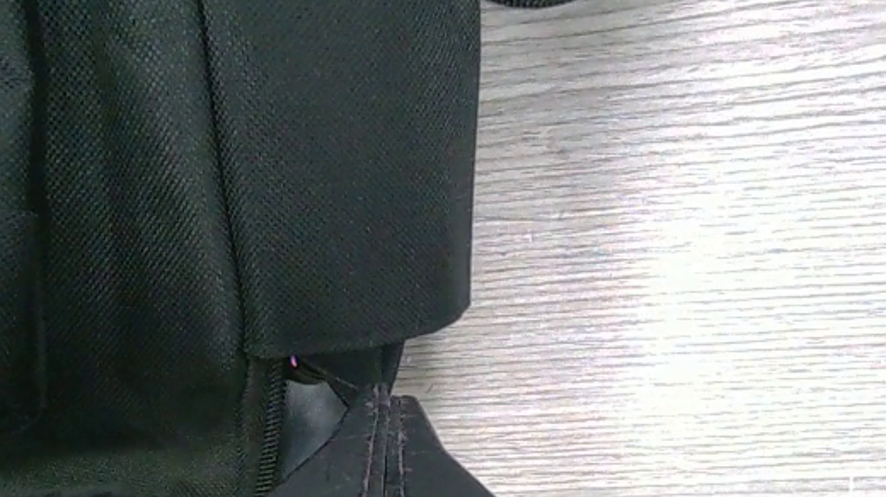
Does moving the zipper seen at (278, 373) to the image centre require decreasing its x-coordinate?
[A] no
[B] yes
A
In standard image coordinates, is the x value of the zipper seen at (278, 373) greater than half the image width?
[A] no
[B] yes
A
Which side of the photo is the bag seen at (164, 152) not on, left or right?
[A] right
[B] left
A
